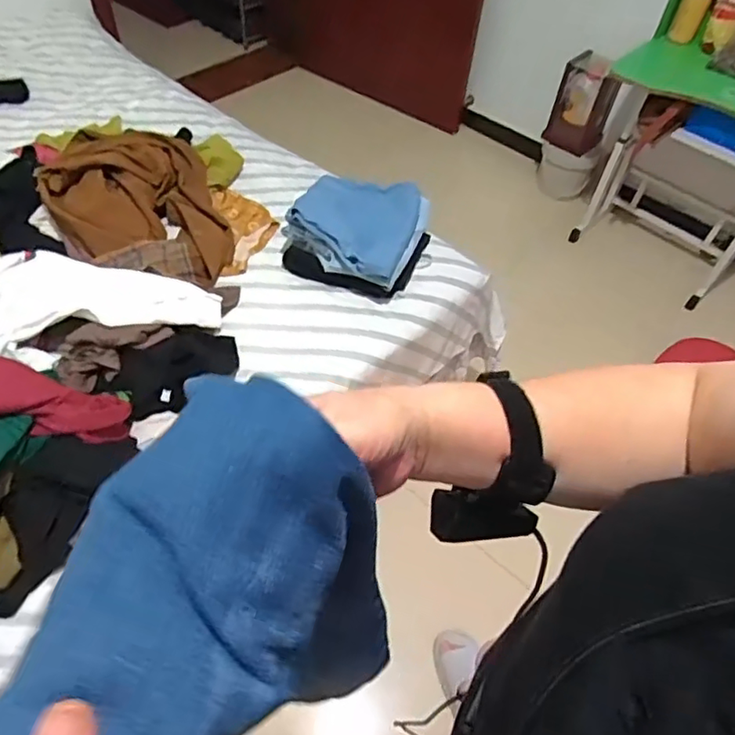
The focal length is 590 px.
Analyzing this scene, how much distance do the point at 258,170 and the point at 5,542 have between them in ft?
3.365

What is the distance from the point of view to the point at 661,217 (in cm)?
242.9

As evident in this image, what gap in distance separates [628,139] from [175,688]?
2.367m

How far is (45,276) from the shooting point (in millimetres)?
1055

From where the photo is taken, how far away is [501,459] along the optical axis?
0.350 m

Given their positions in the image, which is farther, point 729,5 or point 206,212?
point 729,5

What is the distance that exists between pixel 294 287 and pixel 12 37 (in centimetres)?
147.5

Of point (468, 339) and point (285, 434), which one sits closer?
point (285, 434)

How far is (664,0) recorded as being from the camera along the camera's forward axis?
83.32 inches

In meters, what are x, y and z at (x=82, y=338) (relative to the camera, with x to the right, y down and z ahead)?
(-0.499, -0.050, 1.038)

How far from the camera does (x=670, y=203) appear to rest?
2.367 metres

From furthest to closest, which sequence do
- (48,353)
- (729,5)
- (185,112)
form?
(729,5) > (185,112) > (48,353)

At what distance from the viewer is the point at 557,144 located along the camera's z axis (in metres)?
2.646

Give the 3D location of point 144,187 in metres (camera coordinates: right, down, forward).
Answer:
(-0.474, -0.383, 1.260)

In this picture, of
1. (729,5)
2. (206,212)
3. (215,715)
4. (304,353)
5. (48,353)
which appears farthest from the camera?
(729,5)

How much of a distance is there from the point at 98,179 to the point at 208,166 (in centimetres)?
27.9

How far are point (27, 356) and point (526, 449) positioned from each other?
94.9 centimetres

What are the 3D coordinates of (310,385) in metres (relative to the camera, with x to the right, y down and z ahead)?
(-0.109, 0.034, 1.132)

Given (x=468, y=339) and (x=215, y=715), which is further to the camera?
(x=468, y=339)

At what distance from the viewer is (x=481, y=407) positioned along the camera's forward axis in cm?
35.2

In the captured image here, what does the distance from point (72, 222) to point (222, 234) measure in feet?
0.994

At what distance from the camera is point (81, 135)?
136.3 cm

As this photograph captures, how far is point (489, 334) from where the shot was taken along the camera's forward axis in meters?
1.506
